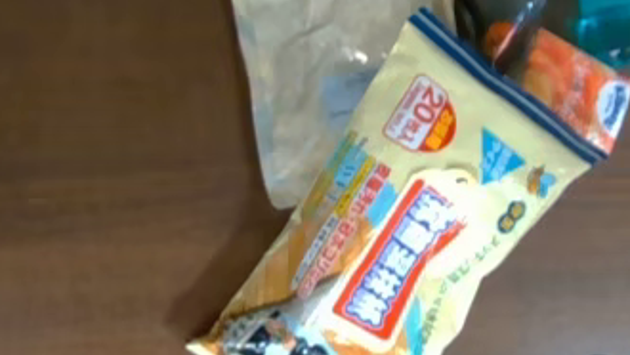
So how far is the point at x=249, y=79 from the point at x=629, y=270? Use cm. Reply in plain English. Straight line: 28.0 cm.
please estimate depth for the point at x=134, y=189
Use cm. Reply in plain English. It's about 34.3 cm away.
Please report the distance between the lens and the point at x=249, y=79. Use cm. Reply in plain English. It's roughly 36.2 cm from the lens.
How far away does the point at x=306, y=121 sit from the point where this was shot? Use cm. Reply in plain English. It's roughly 35.2 cm from the lens.
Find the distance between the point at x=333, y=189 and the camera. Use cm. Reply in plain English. Its depth is about 33.2 cm.
